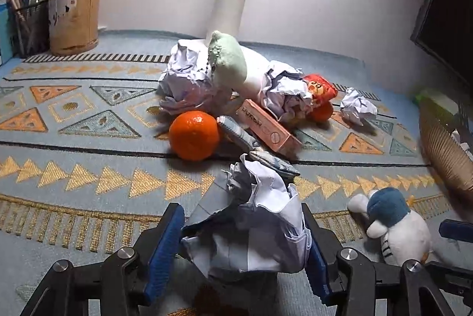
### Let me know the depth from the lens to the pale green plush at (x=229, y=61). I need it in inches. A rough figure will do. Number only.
7

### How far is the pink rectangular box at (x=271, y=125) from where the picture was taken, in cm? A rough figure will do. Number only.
19

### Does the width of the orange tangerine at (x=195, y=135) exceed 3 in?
nope

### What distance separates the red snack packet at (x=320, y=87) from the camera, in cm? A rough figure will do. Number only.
25

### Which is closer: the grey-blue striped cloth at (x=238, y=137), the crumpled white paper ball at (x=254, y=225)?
crumpled white paper ball

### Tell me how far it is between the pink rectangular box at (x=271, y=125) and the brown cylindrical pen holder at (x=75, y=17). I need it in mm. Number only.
335

